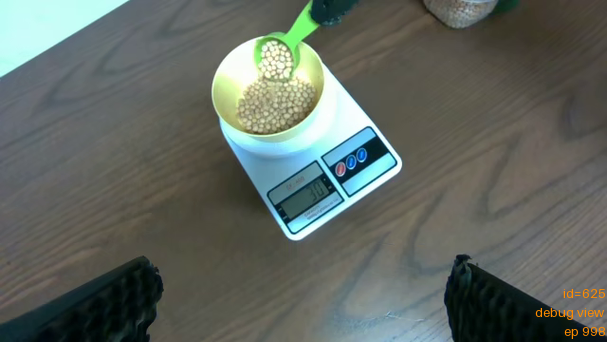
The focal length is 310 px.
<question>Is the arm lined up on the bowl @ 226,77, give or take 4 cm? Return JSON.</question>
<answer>{"answer": false}</answer>
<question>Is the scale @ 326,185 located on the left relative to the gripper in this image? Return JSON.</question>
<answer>{"answer": false}</answer>
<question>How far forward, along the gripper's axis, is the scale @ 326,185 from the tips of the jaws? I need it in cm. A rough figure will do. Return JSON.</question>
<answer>{"answer_cm": 23}</answer>
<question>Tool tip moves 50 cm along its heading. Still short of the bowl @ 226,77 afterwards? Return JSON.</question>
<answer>{"answer": false}</answer>
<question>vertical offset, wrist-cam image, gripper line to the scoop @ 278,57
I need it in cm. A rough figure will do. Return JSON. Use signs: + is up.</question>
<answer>{"up_cm": 4}</answer>
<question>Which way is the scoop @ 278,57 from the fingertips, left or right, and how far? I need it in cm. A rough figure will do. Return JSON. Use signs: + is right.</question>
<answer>{"right_cm": -3}</answer>
